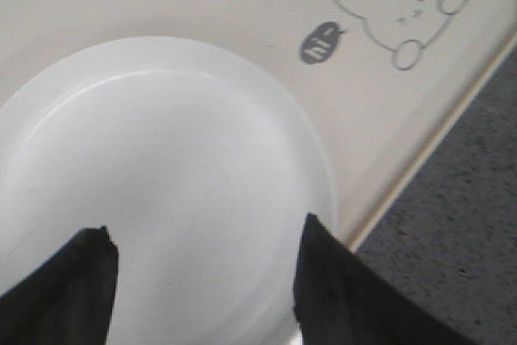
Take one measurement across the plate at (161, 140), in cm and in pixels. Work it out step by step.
Physical size ≈ 17.9 cm
Edges: (12, 96), (288, 337)
Size in pixels = √((288 - 12)² + (337 - 96)²) = 366 px
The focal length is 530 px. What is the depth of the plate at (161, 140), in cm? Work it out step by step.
Depth = focal length · physical size / size in pixels = 530 · 17.9 / 366 = 25.9 cm
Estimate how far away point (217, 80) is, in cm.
28.6
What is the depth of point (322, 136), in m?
0.292
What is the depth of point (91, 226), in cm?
27.0
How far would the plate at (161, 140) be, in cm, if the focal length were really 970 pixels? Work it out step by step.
Depth = focal length · physical size / size in pixels = 970 · 17.9 / 366 = 47.4 cm
